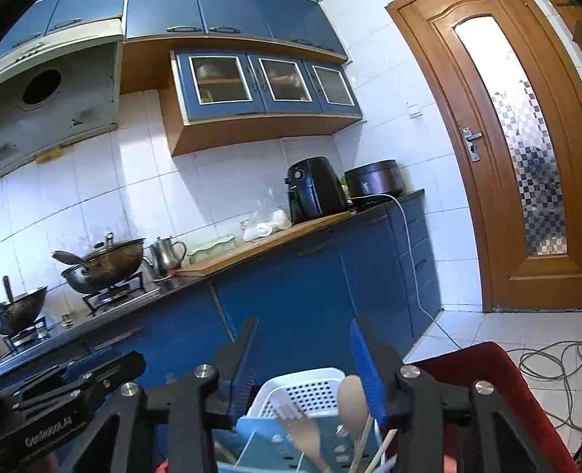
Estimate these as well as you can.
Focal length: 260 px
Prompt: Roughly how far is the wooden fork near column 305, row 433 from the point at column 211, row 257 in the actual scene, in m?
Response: 0.91 m

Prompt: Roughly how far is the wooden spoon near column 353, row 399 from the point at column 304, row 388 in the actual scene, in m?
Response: 0.20 m

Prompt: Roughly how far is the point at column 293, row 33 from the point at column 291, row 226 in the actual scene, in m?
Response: 1.11 m

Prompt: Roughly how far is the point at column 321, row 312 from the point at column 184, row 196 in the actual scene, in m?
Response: 0.80 m

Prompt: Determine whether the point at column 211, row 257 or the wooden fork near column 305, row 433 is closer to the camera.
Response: The wooden fork near column 305, row 433

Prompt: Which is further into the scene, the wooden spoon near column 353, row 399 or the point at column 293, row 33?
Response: The point at column 293, row 33

